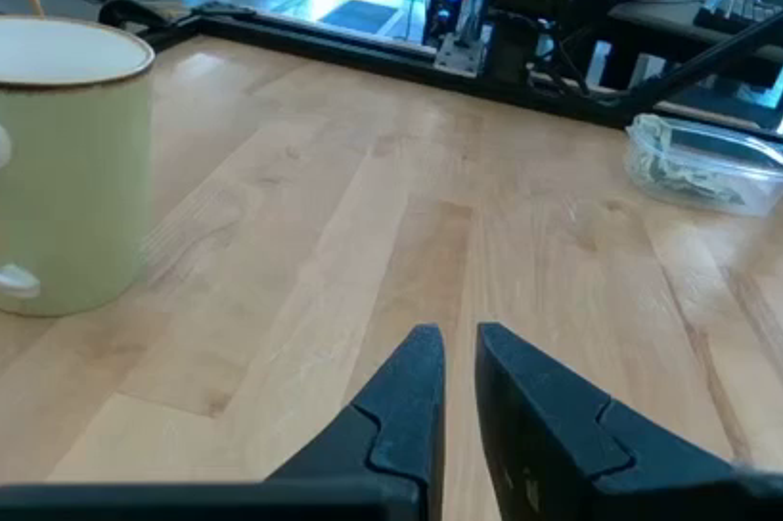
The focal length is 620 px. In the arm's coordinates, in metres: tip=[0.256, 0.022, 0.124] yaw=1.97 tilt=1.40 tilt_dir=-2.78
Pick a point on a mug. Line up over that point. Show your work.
Mug: at (31, 161)
Where the gripper would land: below the picture
Gap right in the picture ≈ -0.152 m
Gap up in the picture ≈ 0.148 m
Picture right, in the arm's axes = (cos(yaw), sin(yaw)) = (cos(1.97), sin(1.97)) = (-0.389, 0.921)
Picture up, in the arm's axes = (-sin(yaw), cos(yaw)) = (-0.921, -0.389)
Move = gap right × picture right + gap up × picture up = -0.152 × (-0.389, 0.921) + 0.148 × (-0.921, -0.389) = (-0.077, -0.198) m
New position = tip + move = (0.256, 0.022) + (-0.077, -0.198) = (0.179, -0.176) m
Distance to move = √((-0.077)² + (-0.198)²) = 0.212 m
Lined up before the move (within 0.02 m)? 0.212 ≥ 0.02, so no
